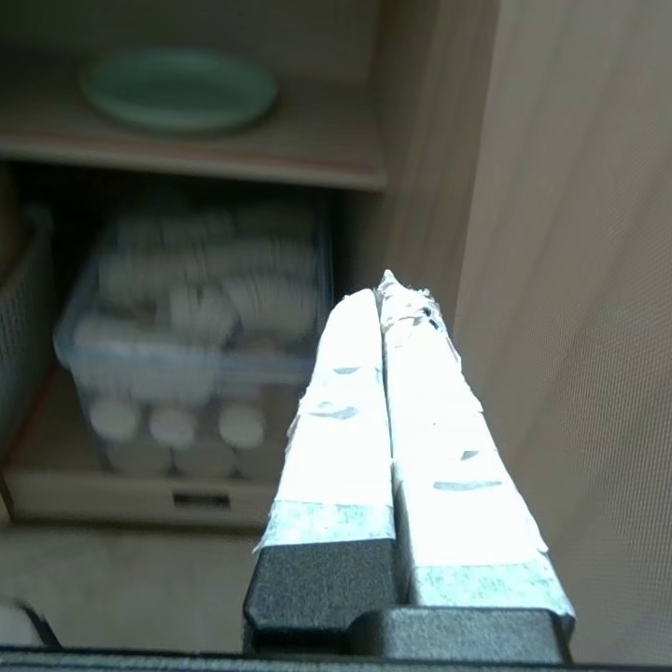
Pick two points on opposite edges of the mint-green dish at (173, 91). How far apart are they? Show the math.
Actual size ≈ 19.5 cm
Endpoints: (82, 91), (276, 91)
Size in the image = 276 − 82 = 194 px
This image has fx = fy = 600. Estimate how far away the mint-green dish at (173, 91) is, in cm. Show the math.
Depth = focal length × actual size / size in the image = 600 × 19.5 / 194 = 60.3 cm
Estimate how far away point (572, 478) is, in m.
0.241
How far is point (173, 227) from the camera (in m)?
0.819
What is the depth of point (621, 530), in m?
0.211
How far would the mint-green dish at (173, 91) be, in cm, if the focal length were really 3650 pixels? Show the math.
Depth = focal length × actual size / size in the image = 3650 × 19.5 / 194 = 366.9 cm
